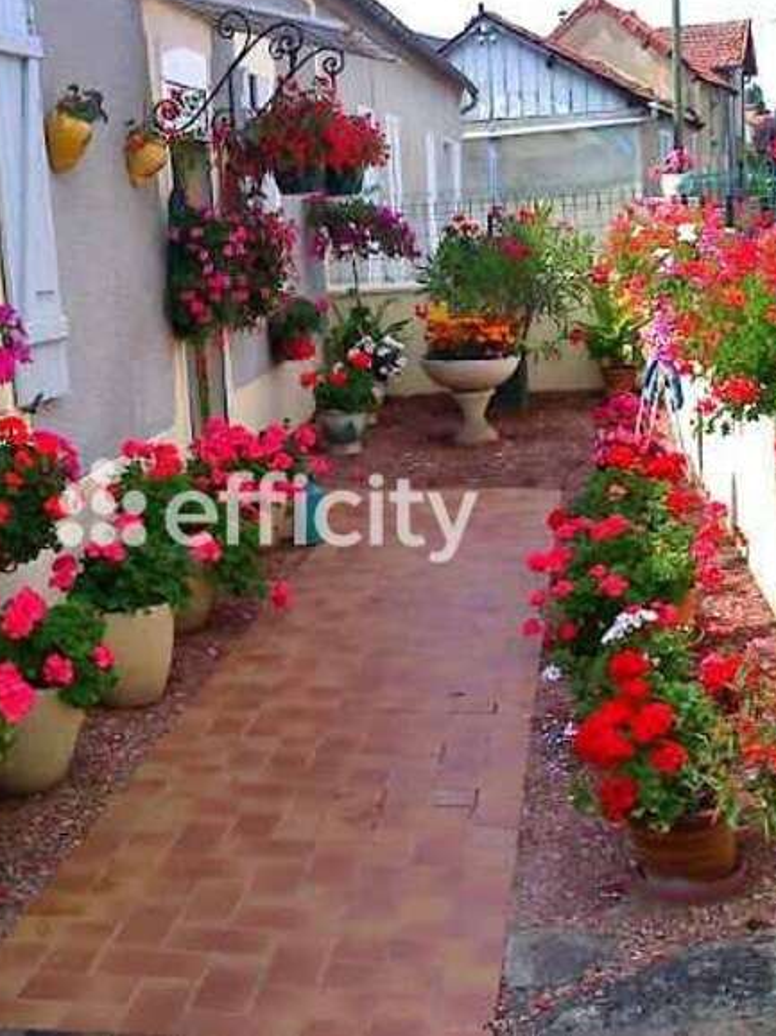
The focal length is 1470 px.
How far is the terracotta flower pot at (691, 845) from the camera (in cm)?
380.5
